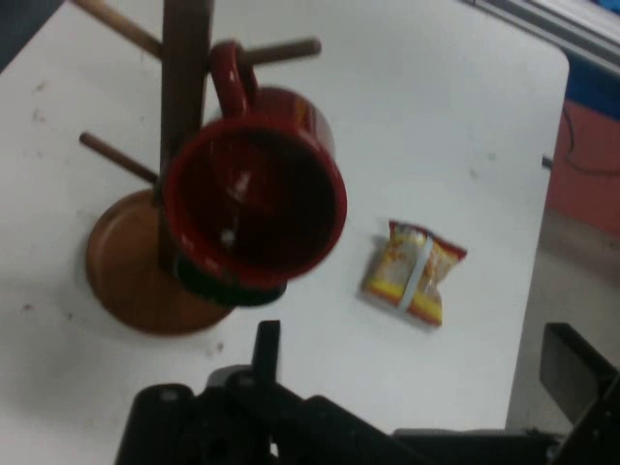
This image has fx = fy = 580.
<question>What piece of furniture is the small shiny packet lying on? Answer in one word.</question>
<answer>Table</answer>
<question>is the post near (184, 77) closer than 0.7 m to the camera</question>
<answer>yes</answer>
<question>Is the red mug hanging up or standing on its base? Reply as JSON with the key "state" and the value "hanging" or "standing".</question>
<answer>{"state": "hanging"}</answer>
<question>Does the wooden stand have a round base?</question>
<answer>Yes, it's round.</answer>
